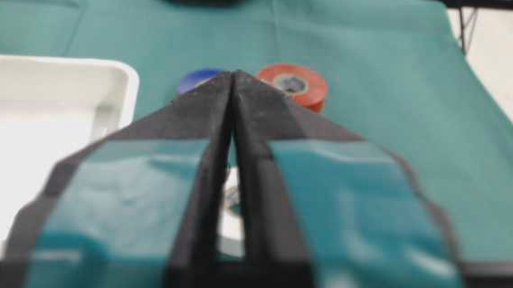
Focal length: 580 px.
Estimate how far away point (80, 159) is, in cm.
9.7
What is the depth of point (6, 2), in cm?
73.1
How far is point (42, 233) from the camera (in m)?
0.091
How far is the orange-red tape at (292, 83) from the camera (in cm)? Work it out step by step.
Real size ≈ 7.2 cm
Opposite edges: (265, 67), (326, 97)
Size in pixels = sqrt((326 - 265)^2 + (97 - 67)^2) = 68 px
Distance = focal length * real size / size in pixels = 580 * 7.2 / 68 = 61.4 cm
